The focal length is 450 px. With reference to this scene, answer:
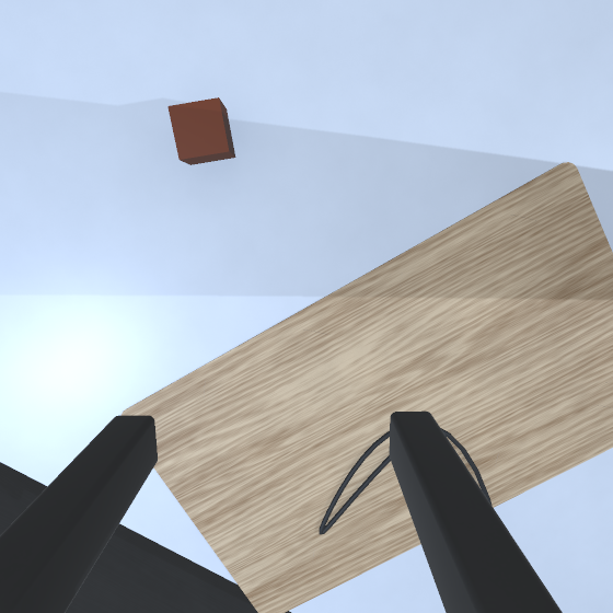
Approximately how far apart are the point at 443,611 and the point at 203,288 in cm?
35.0

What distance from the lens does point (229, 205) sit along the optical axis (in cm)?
31.8

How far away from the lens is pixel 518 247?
32.8 cm

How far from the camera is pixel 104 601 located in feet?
2.23

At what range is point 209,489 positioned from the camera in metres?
0.36

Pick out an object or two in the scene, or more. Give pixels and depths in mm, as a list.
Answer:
- block (201,131): 278 mm

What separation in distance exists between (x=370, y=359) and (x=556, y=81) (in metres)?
0.23

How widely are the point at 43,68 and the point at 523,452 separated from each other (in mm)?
452

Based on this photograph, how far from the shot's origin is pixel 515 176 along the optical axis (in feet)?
1.05

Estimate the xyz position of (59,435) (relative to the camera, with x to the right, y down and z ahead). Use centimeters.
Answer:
(-19.4, 10.1, 35.1)

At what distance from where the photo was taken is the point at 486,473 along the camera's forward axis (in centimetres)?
36.6

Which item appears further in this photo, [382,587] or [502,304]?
[382,587]

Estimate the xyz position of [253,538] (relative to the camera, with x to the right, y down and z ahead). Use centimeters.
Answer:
(-4.4, 19.3, 37.3)

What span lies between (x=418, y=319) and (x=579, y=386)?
142 mm

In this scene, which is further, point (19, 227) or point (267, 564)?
point (267, 564)

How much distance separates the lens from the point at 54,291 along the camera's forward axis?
12.90 inches

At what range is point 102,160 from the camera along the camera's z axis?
310 millimetres
